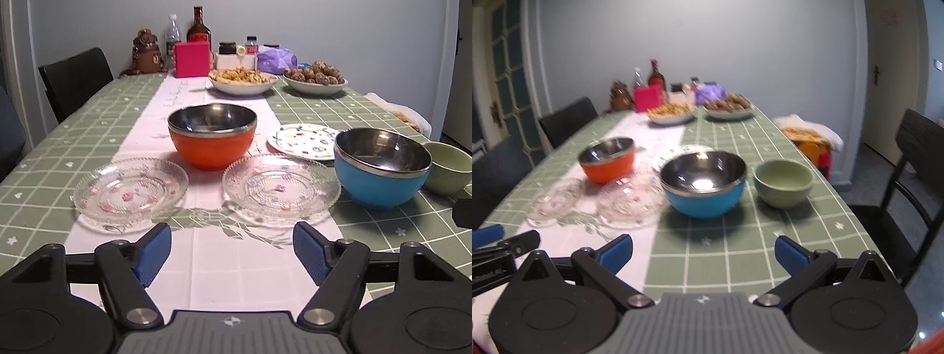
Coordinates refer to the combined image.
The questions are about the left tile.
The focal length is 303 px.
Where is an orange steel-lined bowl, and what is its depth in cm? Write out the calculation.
Position in the image: (212, 135)
Edges: (173, 142), (255, 131)
Apparent size = sqrt((255 - 173)^2 + (142 - 131)^2) = 83 px
Real size ≈ 10.9 cm
Depth = focal length * real size / apparent size = 303 * 10.9 / 83 = 39.8 cm
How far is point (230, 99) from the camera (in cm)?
74.0
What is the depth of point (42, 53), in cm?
109.7
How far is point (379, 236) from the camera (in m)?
0.29
